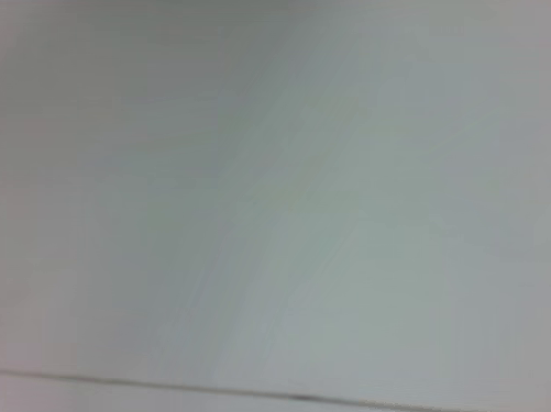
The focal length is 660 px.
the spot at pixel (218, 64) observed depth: 66 centimeters
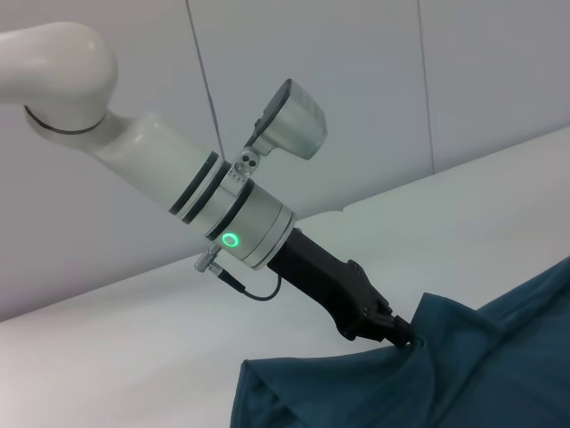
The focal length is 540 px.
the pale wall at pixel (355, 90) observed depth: 88 centimeters
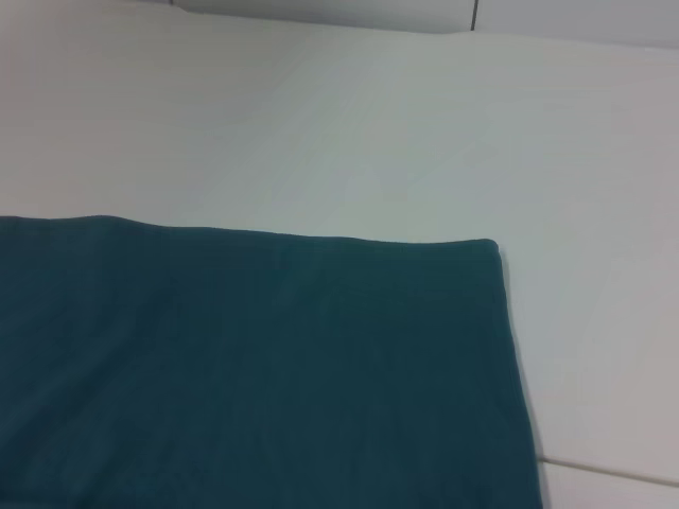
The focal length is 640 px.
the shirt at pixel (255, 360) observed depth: 37 centimeters
